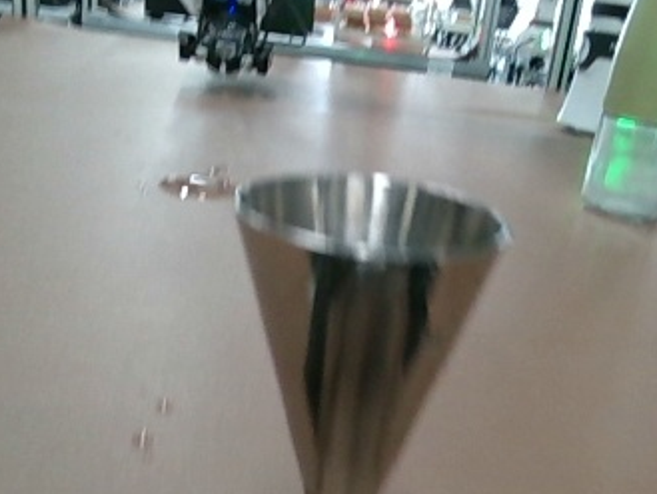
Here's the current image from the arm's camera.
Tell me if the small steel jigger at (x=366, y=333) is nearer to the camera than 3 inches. No
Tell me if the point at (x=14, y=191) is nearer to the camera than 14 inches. No
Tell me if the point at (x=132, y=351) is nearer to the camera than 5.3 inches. No
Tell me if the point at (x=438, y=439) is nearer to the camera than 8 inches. No
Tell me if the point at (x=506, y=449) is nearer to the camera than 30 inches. Yes
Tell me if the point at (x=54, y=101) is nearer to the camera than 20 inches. No
